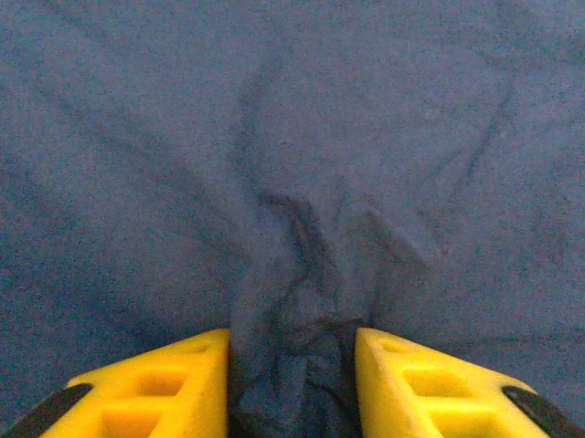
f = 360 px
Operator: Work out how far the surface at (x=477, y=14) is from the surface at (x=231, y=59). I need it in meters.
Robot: Approx. 0.068 meters
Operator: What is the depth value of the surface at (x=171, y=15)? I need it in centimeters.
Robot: Approx. 9.2 centimeters
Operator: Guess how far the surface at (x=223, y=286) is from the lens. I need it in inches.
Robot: Approx. 3.6 inches
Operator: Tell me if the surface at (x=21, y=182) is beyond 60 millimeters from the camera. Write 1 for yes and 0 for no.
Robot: 1
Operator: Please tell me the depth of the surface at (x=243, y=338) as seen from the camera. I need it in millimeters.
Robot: Approx. 81 millimeters
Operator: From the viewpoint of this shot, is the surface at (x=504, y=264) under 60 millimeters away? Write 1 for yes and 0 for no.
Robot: 0
